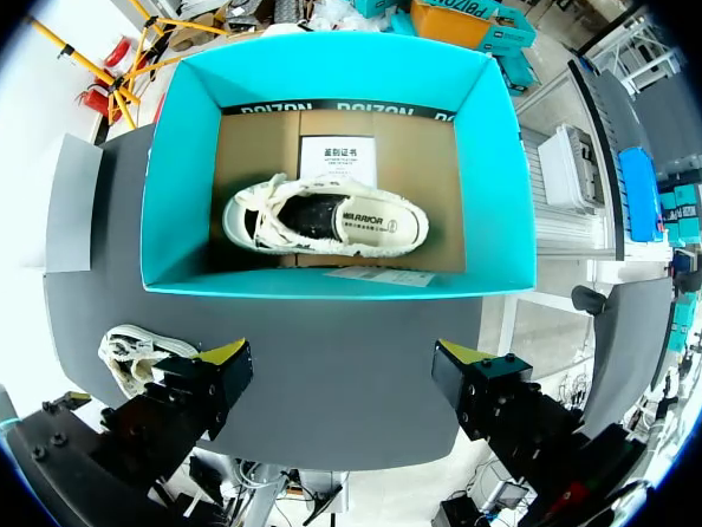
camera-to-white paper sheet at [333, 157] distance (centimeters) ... 34.1
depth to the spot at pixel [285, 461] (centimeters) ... 35.7
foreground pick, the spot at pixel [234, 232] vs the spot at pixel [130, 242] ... spot at pixel [234, 232]
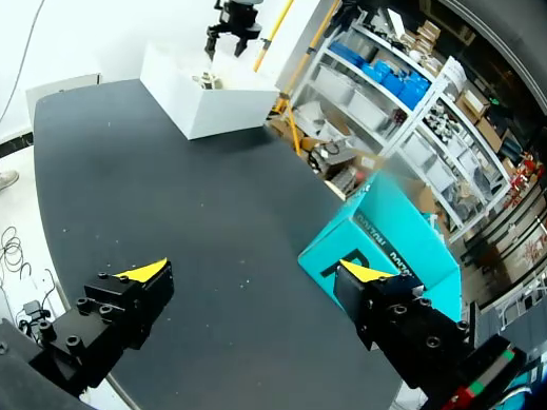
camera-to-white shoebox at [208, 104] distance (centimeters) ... 45.9
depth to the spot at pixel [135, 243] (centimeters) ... 30.1
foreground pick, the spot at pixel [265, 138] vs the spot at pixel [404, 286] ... spot at pixel [404, 286]
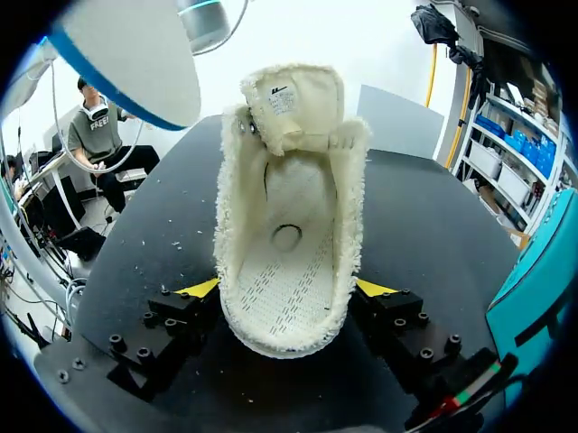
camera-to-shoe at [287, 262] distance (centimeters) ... 12.8
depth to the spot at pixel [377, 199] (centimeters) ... 22.4
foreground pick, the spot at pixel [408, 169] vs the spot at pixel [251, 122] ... spot at pixel [251, 122]
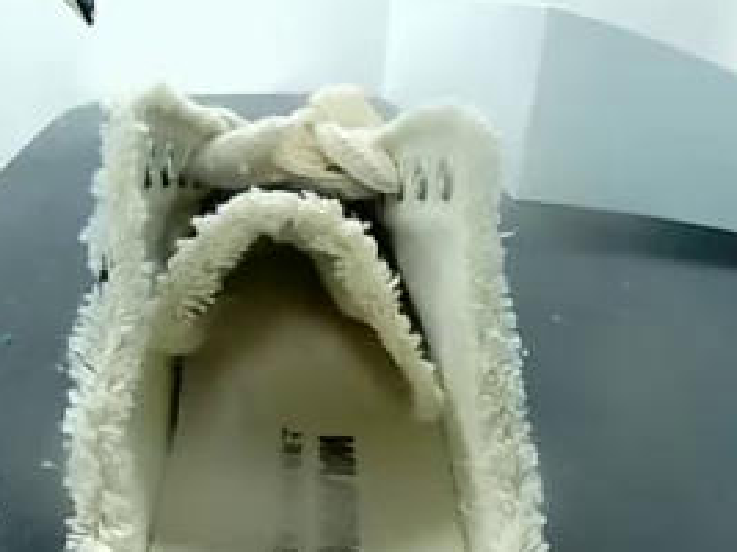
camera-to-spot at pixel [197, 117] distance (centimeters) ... 14.4
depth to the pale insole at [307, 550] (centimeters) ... 10.6
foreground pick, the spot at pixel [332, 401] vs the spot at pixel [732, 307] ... spot at pixel [332, 401]
